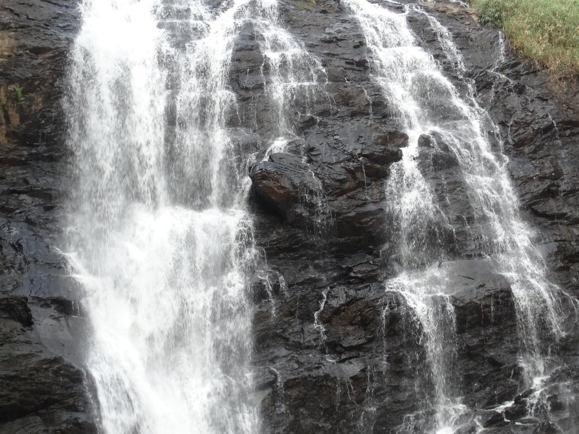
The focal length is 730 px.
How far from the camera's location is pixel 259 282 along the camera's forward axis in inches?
507

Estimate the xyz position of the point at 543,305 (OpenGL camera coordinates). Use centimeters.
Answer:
(454, -159, -1281)

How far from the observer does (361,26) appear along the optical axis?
18.2m

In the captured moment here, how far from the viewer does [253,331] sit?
40.8 feet

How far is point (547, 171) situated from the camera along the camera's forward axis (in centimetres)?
1503

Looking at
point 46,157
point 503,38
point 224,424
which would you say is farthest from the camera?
point 503,38

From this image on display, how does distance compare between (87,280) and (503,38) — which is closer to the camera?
(87,280)

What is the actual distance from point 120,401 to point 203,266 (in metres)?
3.00

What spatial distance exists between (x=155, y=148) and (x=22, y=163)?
248 cm

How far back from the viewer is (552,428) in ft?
37.1

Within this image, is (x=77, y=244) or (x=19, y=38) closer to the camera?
(x=77, y=244)

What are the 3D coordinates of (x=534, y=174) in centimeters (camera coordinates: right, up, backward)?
(511, 89, -1499)

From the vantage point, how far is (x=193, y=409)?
1156 cm

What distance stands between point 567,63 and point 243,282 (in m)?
9.62

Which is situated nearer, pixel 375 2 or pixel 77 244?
pixel 77 244

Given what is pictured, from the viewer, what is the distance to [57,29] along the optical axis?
1631 centimetres

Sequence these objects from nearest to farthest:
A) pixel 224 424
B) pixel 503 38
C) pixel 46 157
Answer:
pixel 224 424
pixel 46 157
pixel 503 38

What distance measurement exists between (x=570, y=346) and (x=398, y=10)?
10.6 metres

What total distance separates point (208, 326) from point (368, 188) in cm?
417

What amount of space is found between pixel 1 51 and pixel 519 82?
11315mm

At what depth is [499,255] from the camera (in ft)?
44.9

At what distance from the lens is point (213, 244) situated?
13319mm

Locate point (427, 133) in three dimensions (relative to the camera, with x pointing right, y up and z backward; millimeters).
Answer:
(2940, 1765, -15349)
